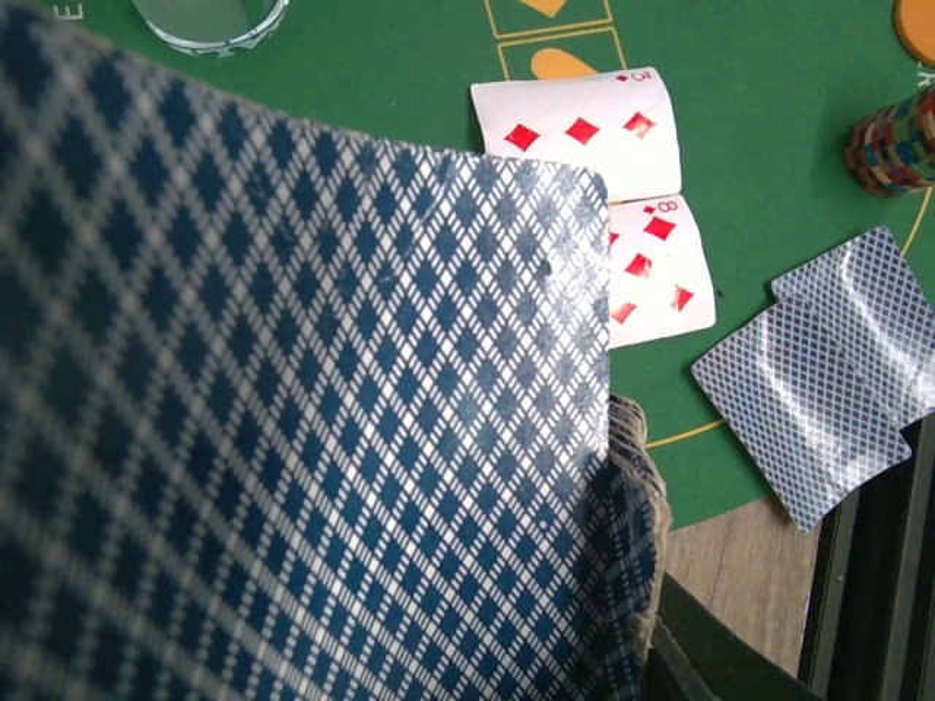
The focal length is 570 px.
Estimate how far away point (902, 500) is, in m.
0.252
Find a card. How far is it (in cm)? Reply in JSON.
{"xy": [608, 123], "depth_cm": 24.2}
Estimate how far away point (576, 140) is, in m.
0.239
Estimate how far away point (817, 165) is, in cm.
26.2
